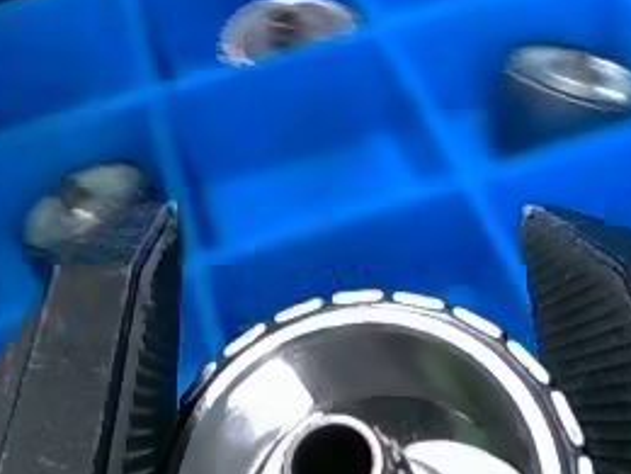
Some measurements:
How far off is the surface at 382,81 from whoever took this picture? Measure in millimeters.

220 mm

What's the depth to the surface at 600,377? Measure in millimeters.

88 mm

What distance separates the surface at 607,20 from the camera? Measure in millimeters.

222 mm

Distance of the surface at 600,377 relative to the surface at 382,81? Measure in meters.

0.142 m

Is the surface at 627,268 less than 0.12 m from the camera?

yes

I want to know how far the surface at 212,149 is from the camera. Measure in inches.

8.6 in

